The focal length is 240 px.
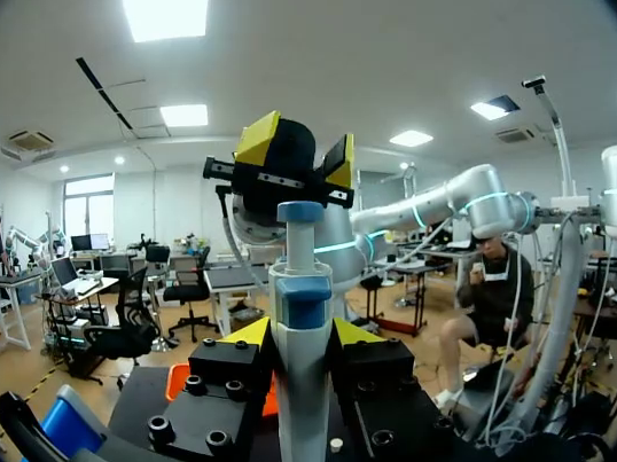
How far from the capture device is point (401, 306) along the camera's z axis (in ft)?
10.317

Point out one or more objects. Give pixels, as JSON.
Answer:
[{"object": "pipette", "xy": [298, 389]}]

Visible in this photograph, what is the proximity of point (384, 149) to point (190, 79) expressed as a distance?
3986mm

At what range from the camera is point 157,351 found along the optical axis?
1.839 meters

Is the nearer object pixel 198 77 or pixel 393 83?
pixel 198 77

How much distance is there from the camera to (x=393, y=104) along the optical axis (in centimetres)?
273.9

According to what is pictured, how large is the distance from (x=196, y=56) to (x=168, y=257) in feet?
6.317

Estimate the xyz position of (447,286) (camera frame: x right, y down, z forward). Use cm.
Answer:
(248.4, 98.0, 375.6)

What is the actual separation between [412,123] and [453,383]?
3.496 m

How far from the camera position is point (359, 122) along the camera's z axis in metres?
3.373

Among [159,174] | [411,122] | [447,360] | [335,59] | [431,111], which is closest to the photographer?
[447,360]

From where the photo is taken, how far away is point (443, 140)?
396.1 centimetres

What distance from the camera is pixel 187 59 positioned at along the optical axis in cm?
151.8

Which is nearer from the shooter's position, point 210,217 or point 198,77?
point 198,77

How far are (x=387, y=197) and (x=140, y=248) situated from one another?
232.53 inches

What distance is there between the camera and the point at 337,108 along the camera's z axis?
2923 millimetres

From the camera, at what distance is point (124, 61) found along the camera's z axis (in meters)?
1.216

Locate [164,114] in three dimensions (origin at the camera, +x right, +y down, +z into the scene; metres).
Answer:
(-1.730, -1.420, 2.324)
